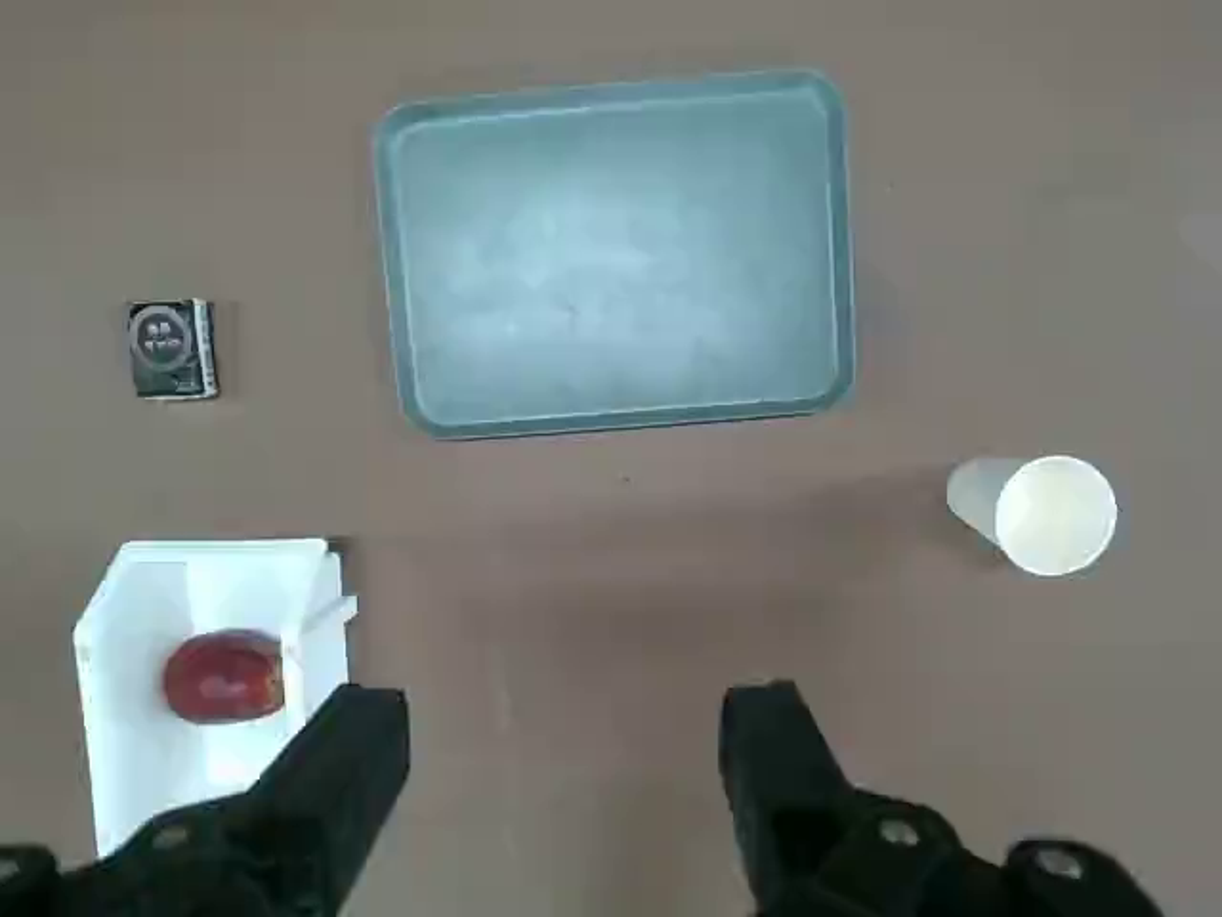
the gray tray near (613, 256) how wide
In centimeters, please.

35.2 cm.

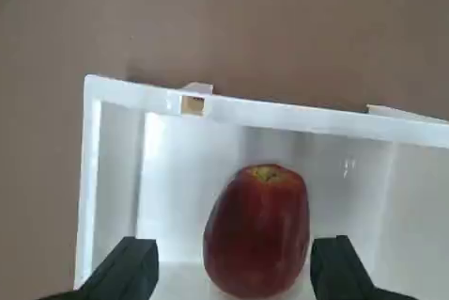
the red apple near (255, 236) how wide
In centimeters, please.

6.8 cm.

